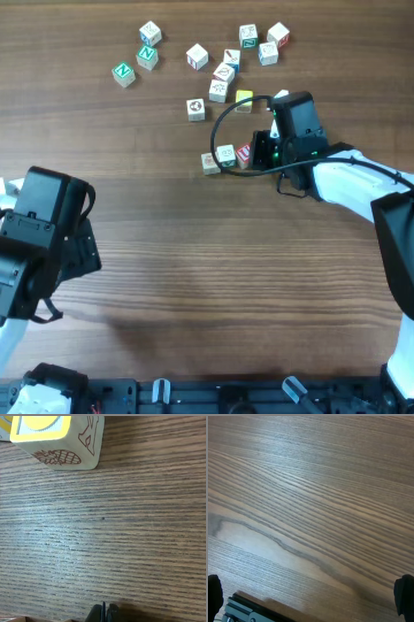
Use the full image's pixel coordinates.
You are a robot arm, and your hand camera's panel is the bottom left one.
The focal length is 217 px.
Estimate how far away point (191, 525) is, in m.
0.093
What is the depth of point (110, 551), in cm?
10.4
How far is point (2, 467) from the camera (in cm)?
13.5
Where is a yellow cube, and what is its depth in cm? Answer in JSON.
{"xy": [51, 435], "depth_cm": 8.6}
